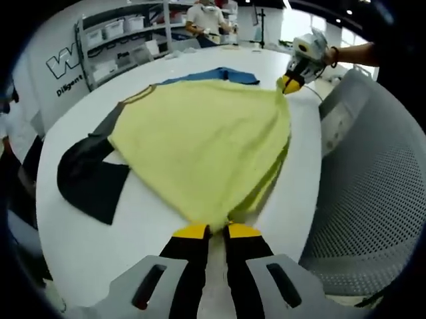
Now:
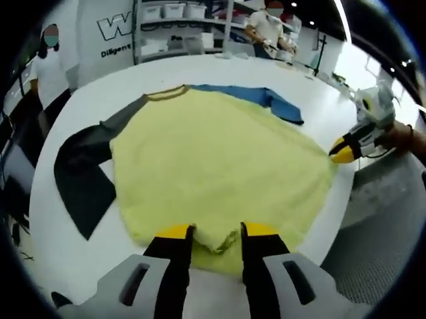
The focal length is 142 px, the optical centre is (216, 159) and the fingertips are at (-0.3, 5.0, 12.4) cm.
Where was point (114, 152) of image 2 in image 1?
[114, 143]
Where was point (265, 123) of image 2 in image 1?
[228, 89]
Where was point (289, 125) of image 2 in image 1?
[248, 86]
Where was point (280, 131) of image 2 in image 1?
[242, 91]
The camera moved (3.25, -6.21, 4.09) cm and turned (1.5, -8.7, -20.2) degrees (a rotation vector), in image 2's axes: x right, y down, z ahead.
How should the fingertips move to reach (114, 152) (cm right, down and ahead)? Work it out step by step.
In image 1: (114, 143)
Lens distortion: too large to triangulate
Estimated depth ≈ 17.1 cm
Right of the camera ≈ -15.2 cm
Down from the camera ≈ -1.0 cm
Offset = (right, down, depth) − fingertips = (-15.2, -1.0, 17.1) − (-0.3, 5.0, 12.4) = (-14.9, -6.0, 4.7) cm
Between the fingers? no
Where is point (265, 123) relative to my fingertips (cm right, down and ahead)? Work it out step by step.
In image 1: (228, 89)
Lens distortion: too large to triangulate
Estimated depth ≈ 27.5 cm
Right of the camera ≈ 10.3 cm
Down from the camera ≈ -7.5 cm
Offset = (right, down, depth) − fingertips = (10.3, -7.5, 27.5) − (-0.3, 5.0, 12.4) = (10.6, -12.5, 15.1) cm
Between the fingers? no
